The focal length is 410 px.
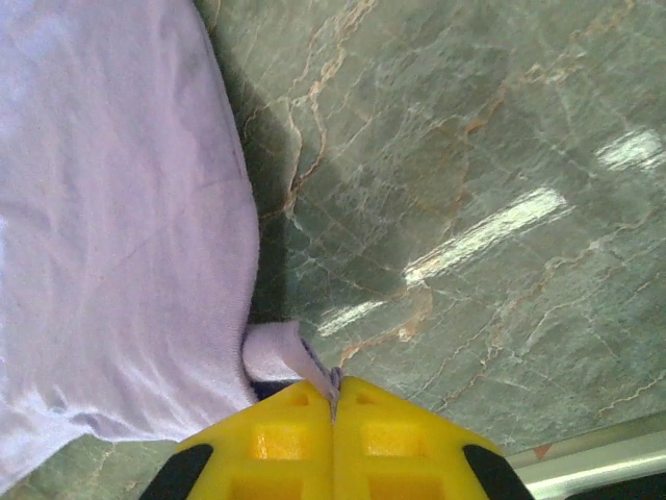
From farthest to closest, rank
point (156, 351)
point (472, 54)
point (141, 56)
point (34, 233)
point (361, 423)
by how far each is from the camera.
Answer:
point (34, 233) > point (156, 351) > point (141, 56) > point (472, 54) > point (361, 423)

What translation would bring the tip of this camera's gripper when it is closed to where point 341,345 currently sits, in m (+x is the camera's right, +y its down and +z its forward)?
(0.002, 0.006, 0.076)

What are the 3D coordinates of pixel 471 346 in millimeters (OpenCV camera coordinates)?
(51, 38, 153)

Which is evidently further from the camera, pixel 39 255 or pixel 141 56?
pixel 39 255

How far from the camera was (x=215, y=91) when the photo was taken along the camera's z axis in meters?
0.13

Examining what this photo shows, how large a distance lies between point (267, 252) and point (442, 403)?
9.6 cm

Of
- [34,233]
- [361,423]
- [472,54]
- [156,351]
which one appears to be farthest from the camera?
[34,233]

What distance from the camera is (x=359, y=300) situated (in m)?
0.16

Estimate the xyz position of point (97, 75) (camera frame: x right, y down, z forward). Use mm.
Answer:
(-84, -60, 141)

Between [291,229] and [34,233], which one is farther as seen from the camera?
[34,233]

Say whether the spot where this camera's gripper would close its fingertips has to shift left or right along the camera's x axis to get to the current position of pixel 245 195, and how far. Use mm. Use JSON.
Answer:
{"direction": "left", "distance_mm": 31}

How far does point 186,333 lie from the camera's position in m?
0.14

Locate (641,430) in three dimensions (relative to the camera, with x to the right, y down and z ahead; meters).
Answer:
(0.115, 0.070, 0.153)

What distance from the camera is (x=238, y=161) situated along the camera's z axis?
0.13m

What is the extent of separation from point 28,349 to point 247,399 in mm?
146

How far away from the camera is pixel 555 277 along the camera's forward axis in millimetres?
133

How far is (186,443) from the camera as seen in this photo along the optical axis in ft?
0.21

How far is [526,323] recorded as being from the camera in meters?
0.14

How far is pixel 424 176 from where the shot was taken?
0.13 metres

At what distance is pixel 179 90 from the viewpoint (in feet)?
0.43

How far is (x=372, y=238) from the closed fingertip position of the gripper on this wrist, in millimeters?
64

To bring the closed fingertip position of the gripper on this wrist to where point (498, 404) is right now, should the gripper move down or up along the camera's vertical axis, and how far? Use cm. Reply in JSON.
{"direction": "down", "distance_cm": 2.8}

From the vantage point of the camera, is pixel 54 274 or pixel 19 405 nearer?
pixel 54 274

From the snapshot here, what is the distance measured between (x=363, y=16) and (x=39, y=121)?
0.13 metres

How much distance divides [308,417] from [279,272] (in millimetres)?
92

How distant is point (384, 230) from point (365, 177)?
0.02 m
